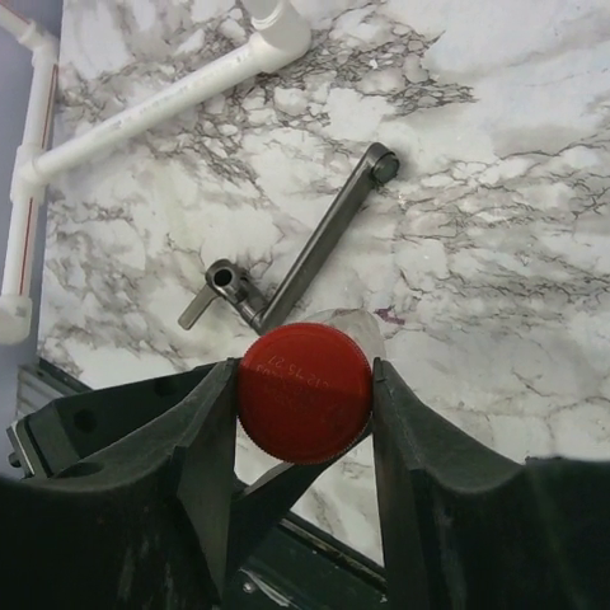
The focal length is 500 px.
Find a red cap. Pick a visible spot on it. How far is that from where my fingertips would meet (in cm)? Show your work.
Where the fingertips would meet: at (310, 374), depth ≈ 14.9 cm
Red cap: at (305, 375), depth ≈ 13.5 cm
Forward = object depth − fingertip depth = 13.5 − 14.9 = -1.4 cm
Right of the fingertips ≈ -0.1 cm
Down from the fingertips ≈ -0.1 cm
Distance = √(forward² + right² + down²) = √((-1.4)² + (-0.1)² + (-0.1)²) = 1.4 cm
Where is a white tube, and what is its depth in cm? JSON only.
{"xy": [234, 66], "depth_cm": 42.7}
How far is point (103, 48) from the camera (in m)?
0.575
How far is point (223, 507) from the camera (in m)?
0.090
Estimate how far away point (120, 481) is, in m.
0.068
